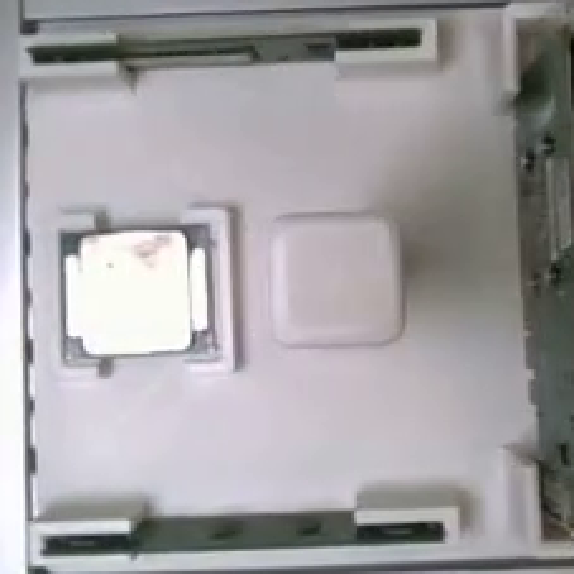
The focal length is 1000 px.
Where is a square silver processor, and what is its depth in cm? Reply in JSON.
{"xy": [137, 287], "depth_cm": 34.3}
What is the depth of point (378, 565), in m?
0.356
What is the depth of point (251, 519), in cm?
34.7
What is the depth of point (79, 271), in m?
0.345
